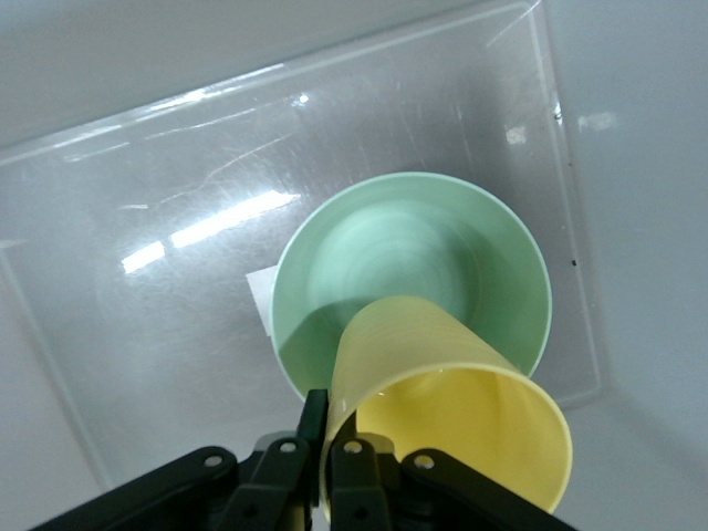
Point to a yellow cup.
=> [443, 420]
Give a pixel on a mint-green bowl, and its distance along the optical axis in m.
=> [409, 266], 0.220 meters
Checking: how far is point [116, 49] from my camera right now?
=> 0.193 meters
